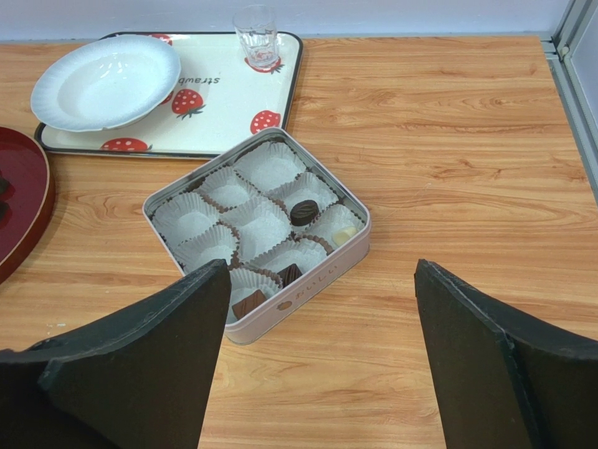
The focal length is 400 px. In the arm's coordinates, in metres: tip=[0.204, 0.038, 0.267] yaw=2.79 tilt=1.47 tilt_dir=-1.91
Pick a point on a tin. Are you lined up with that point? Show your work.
Tin: pixel (257, 229)
Going straight down, the gripper lands at: (339, 398)
Gap right in the picture ≈ -0.087 m
Gap up in the picture ≈ 0.170 m
Picture right, in the arm's axes = (cos(yaw), sin(yaw)) = (cos(2.79), sin(2.79)) = (-0.939, 0.344)
Picture up, in the arm's axes = (-sin(yaw), cos(yaw)) = (-0.344, -0.939)
Move = gap right × picture right + gap up × picture up = -0.087 × (-0.939, 0.344) + 0.170 × (-0.344, -0.939) = (0.023, -0.190) m
Target = tip + move = (0.204, 0.038) + (0.023, -0.190) = (0.227, -0.152) m
Distance to move = √(0.023² + (-0.190)²) = 0.191 m
Lined up (within 0.02 m)? 0.191 ≥ 0.02, so no
